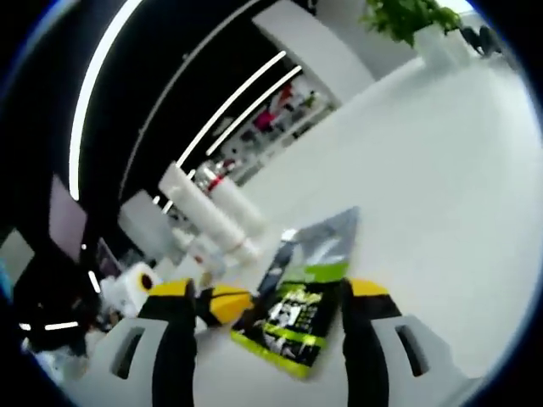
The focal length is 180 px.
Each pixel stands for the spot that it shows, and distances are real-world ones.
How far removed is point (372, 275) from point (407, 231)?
0.05 metres

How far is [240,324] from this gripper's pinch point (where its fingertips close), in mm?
92

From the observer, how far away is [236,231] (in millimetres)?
269

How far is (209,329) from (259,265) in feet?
0.44

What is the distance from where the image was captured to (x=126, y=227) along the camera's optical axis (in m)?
3.53

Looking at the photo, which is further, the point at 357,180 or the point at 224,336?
the point at 357,180

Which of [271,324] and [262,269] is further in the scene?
[262,269]

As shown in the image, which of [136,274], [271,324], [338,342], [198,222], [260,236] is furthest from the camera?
[260,236]

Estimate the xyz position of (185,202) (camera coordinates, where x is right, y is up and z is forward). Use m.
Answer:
(-0.125, 0.001, 0.246)

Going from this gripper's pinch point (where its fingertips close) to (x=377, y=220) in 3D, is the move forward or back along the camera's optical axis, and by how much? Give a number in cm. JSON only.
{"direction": "forward", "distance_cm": 4.2}

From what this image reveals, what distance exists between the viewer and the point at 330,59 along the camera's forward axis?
193.8 cm

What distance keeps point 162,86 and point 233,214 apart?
3.01 metres

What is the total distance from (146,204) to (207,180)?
15.064ft

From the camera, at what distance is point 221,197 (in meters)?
0.33

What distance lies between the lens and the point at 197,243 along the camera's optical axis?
1.007ft

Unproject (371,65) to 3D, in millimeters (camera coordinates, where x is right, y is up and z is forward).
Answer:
(1711, 2316, 2014)

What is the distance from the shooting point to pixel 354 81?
2.01 metres

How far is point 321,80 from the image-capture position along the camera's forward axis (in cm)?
212.2

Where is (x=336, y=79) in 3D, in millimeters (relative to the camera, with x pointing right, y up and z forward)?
(979, 1816, 2066)

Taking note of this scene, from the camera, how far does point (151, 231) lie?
3601 mm

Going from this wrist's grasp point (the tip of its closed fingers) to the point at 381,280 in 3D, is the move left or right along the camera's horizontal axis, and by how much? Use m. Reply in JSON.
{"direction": "right", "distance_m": 0.076}

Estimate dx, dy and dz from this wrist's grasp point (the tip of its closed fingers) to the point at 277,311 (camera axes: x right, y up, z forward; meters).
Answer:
(-0.005, -0.046, 0.018)

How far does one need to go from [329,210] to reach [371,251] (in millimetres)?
129

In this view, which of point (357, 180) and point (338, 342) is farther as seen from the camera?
point (357, 180)

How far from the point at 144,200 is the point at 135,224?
69.9 cm

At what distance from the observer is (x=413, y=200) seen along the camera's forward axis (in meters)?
0.14

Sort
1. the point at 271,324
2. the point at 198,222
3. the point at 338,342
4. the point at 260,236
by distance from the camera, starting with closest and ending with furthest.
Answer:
the point at 338,342 → the point at 271,324 → the point at 198,222 → the point at 260,236
